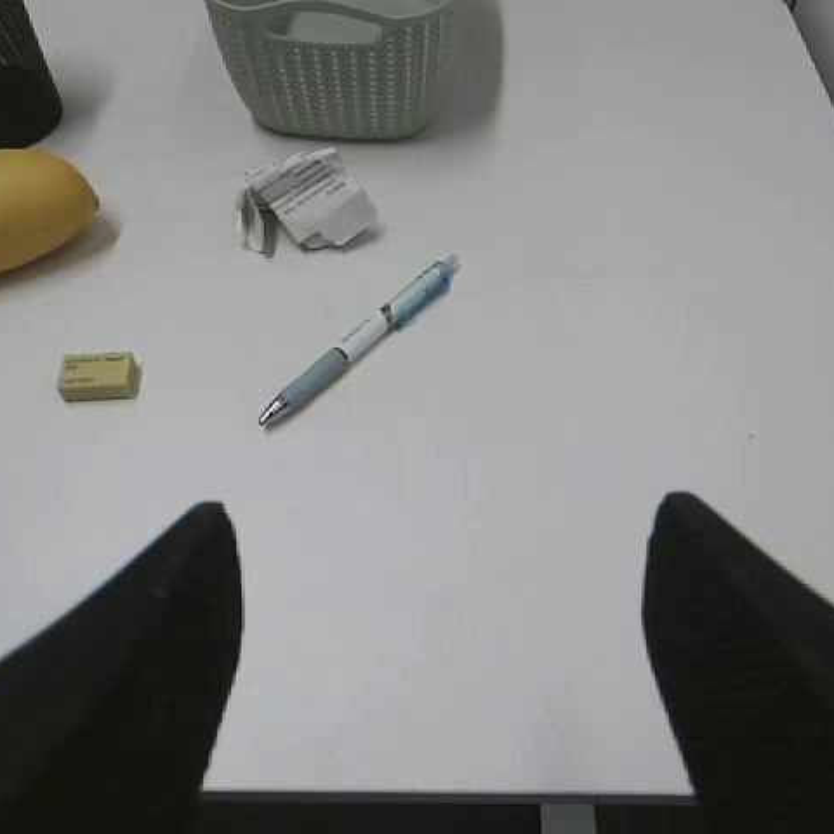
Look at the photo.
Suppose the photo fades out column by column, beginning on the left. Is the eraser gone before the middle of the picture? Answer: yes
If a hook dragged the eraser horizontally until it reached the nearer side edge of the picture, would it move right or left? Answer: left
